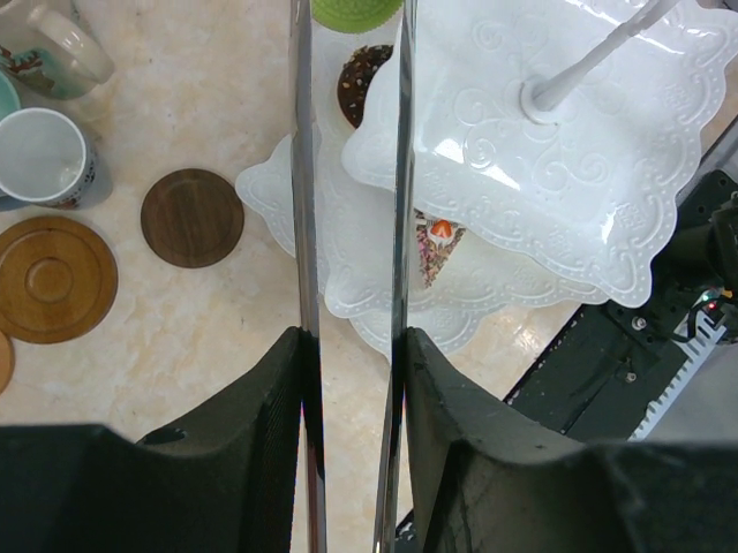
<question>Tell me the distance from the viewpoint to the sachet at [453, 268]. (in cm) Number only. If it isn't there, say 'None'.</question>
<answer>None</answer>
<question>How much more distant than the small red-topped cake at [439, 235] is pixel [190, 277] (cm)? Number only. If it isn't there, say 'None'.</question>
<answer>13.7</answer>
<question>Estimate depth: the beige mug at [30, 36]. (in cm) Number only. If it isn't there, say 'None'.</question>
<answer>33.3</answer>
